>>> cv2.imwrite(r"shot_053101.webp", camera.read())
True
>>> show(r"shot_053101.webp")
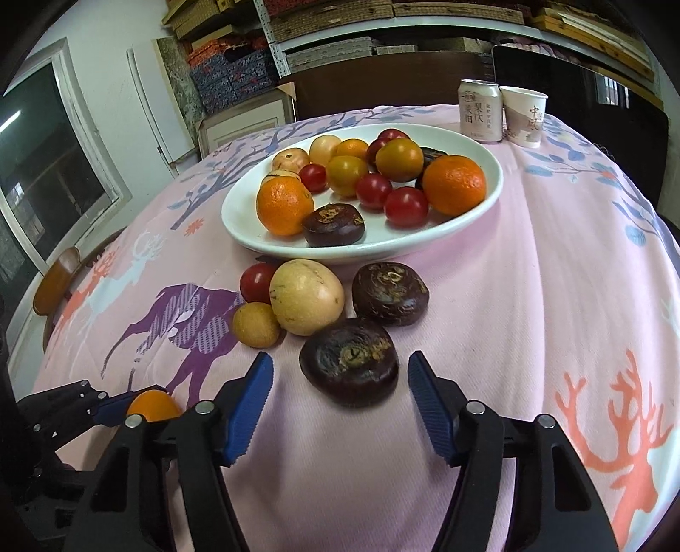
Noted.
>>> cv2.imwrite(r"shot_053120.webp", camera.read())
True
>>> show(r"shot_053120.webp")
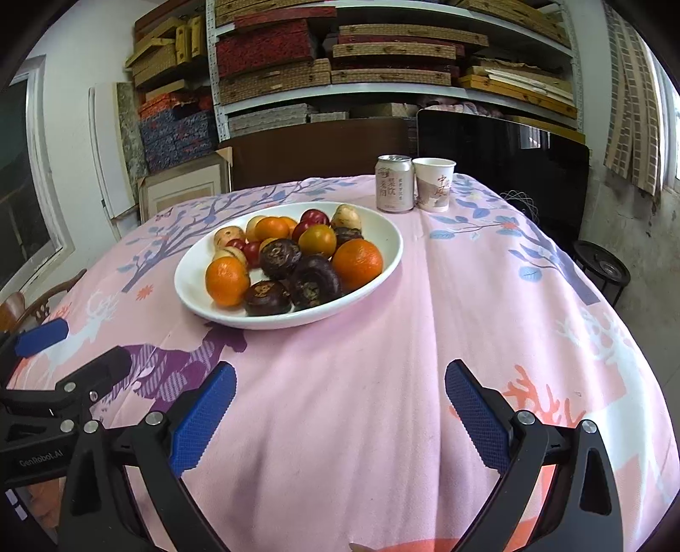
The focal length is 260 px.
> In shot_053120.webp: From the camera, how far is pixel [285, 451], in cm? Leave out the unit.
13.8
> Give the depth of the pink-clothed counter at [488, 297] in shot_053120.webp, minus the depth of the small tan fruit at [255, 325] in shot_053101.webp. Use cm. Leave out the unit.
8.1
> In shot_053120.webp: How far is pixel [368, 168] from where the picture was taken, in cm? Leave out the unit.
108.0
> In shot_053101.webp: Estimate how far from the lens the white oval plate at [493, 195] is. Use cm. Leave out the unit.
14.4
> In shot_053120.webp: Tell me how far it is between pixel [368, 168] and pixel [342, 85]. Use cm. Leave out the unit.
41.7
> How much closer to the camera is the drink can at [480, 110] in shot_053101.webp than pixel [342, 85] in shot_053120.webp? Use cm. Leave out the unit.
64.1
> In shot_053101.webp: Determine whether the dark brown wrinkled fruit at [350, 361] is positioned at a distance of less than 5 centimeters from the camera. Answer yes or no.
no
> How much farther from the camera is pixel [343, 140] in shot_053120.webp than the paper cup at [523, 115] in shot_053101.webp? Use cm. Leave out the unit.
79.9
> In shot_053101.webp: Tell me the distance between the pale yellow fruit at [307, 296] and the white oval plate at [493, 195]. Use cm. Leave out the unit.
13.6
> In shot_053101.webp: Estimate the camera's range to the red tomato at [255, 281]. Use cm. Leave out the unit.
15.4
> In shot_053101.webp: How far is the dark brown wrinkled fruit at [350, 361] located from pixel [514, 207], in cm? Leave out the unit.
19.0
